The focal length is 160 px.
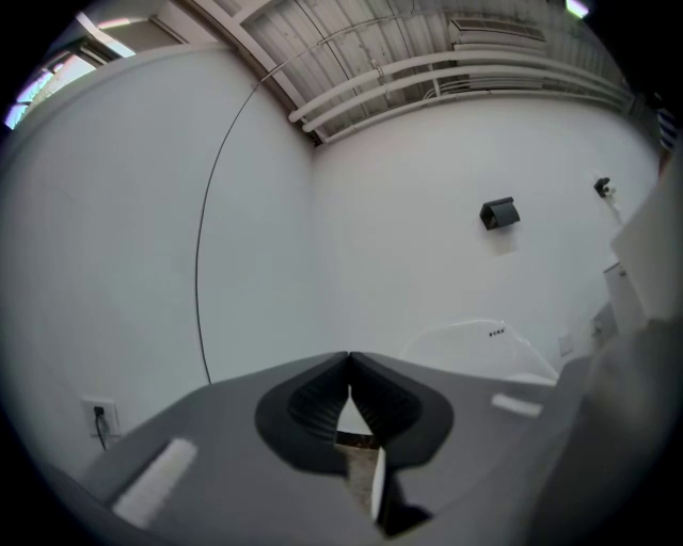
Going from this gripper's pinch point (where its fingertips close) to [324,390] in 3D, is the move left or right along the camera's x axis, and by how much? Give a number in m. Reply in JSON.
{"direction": "left", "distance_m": 0.018}

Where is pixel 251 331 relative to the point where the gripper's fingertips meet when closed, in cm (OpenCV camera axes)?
(-35.8, 17.3, 43.7)

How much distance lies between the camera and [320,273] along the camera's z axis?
3.463 feet

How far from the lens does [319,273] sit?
1060 millimetres

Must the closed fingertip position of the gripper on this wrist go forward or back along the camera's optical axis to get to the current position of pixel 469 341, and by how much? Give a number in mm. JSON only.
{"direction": "forward", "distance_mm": 290}

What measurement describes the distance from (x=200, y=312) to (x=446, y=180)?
4.548ft

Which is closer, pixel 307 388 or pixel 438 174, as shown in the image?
pixel 307 388

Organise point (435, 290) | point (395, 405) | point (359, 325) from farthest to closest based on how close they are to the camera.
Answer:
1. point (359, 325)
2. point (435, 290)
3. point (395, 405)

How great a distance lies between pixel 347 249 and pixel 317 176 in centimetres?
85.4

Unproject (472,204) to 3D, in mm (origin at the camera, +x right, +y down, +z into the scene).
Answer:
(752, -397, 749)

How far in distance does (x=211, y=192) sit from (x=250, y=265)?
33.7 centimetres

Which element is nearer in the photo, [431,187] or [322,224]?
[431,187]

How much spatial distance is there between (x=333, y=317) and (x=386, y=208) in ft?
2.497

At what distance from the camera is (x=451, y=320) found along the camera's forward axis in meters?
0.680

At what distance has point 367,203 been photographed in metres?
1.046

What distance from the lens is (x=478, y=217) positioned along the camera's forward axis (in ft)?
2.367

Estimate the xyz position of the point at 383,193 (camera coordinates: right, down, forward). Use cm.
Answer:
(27.6, -53.4, 101.1)

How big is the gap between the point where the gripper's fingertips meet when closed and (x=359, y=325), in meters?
0.800

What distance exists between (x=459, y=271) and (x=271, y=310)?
0.927 metres

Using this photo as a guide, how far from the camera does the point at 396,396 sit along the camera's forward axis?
62mm

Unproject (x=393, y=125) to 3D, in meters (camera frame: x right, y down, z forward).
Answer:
(0.472, -1.382, 1.164)

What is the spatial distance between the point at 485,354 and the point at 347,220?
1.023 m

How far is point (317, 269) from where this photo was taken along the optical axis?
3.533 ft

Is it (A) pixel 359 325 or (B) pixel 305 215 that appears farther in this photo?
(B) pixel 305 215

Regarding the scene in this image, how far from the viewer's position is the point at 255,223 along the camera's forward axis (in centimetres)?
68.9

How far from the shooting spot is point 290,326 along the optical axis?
74.7 centimetres

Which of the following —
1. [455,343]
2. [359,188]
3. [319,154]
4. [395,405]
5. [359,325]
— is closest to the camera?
[395,405]
